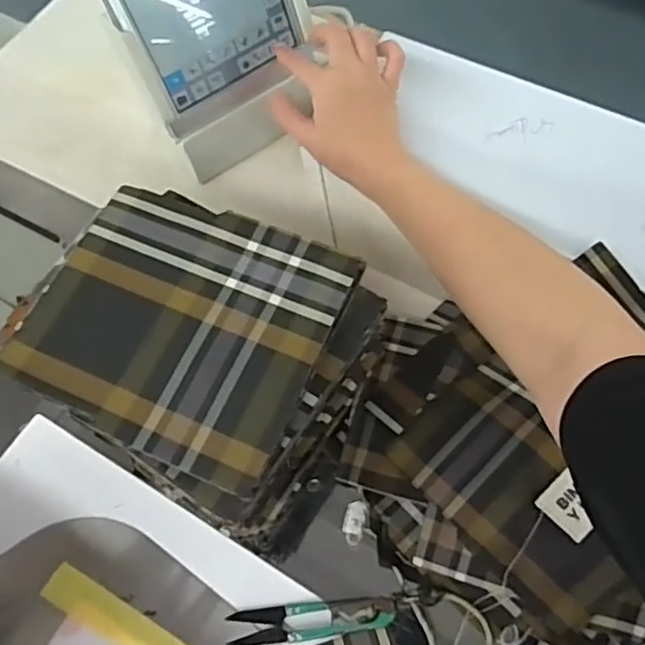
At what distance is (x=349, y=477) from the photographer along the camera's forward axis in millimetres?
433

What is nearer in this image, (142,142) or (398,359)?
(398,359)

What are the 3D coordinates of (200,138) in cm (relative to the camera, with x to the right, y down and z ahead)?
(-10.5, -15.8, 55.2)

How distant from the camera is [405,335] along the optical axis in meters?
0.49

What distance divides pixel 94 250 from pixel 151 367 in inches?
3.47

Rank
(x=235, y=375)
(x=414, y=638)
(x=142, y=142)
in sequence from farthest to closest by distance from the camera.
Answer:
1. (x=142, y=142)
2. (x=414, y=638)
3. (x=235, y=375)

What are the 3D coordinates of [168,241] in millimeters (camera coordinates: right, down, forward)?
(-94, -49, 392)

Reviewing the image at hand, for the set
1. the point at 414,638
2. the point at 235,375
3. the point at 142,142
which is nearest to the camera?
the point at 235,375

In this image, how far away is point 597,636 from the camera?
39.2 cm

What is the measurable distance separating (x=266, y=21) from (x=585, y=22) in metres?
1.91

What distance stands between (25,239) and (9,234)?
1.5 cm

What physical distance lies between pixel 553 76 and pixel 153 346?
7.417 ft

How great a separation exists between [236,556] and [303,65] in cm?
37.8

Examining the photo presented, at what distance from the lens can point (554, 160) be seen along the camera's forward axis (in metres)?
0.52

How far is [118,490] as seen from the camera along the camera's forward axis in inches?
17.47

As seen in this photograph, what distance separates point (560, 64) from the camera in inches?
87.17

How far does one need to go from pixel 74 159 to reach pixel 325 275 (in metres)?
0.36

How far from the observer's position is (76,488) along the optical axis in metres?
0.45

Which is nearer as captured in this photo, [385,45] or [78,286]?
[78,286]

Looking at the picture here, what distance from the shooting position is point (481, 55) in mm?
2298

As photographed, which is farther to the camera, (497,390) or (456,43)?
(456,43)

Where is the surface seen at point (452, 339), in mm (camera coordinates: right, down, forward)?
(99, 13, 484)

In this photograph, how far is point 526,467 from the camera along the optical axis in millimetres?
404
